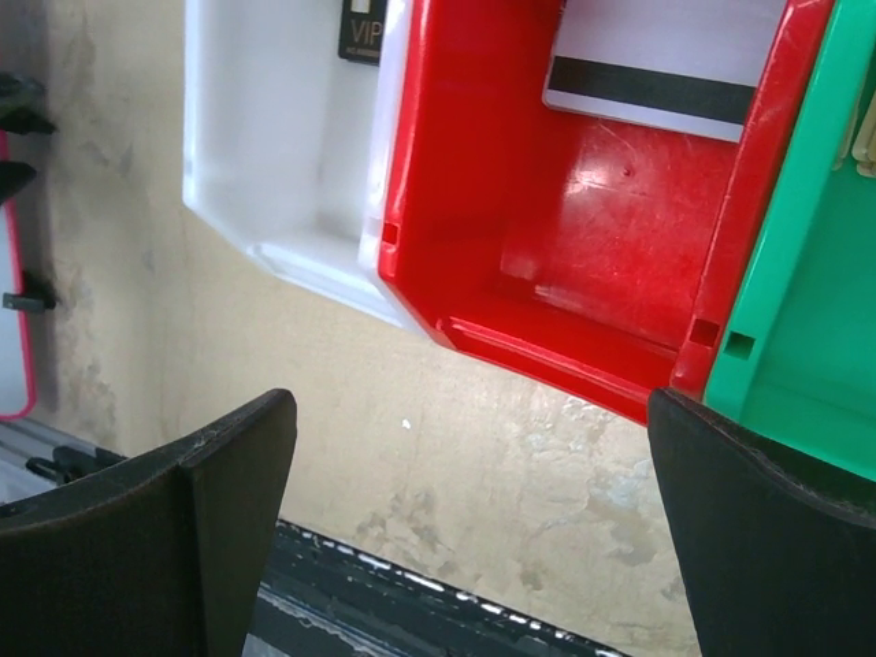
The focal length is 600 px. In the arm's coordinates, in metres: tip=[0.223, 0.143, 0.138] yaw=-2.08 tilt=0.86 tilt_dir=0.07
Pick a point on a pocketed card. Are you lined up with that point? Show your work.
Pocketed card: pixel (656, 65)
Spot straight below the gripper: (631, 322)
Gap right in the picture ≈ 0.009 m
Gap up in the picture ≈ 0.099 m
Picture right, in the arm's axes = (cos(yaw), sin(yaw)) = (cos(-2.08), sin(-2.08)) = (-0.487, -0.873)
Picture up, in the arm's axes = (-sin(yaw), cos(yaw)) = (0.873, -0.487)
Move = gap right * picture right + gap up * picture up = 0.009 * (-0.487, -0.873) + 0.099 * (0.873, -0.487) = (0.082, -0.056) m
Target = tip + move = (0.223, 0.143) + (0.082, -0.056) = (0.305, 0.087) m
Distance to move = sqrt(0.082^2 + (-0.056)^2) = 0.099 m
Lined up (within 0.02 m)? 0.099 >= 0.02, so no
